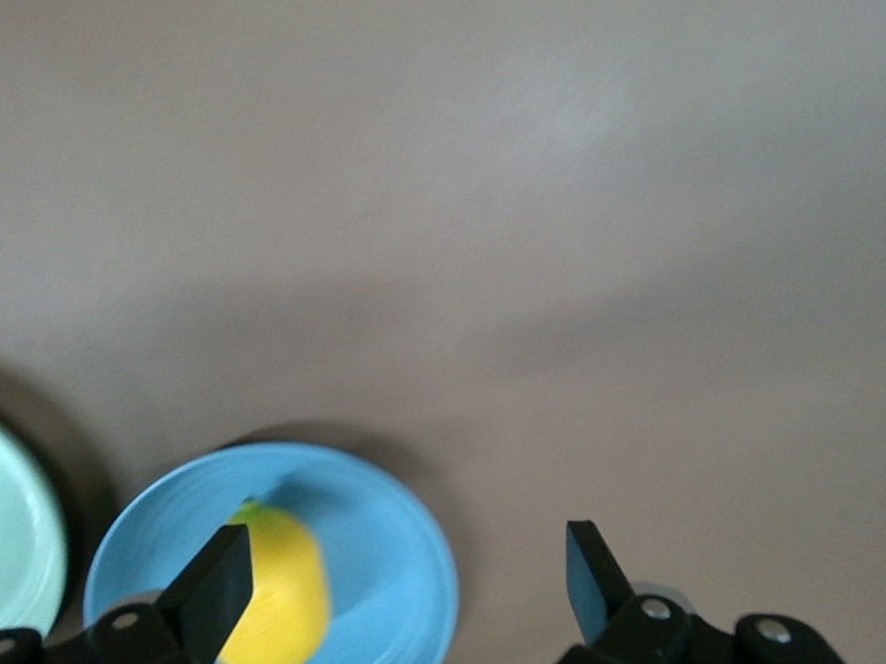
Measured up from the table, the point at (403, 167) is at 0.0 centimeters.
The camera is 29.4 centimeters above the table.
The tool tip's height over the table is 14.6 centimeters.
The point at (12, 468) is 1.8 centimeters above the table.
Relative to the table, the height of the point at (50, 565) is 2.1 centimeters.
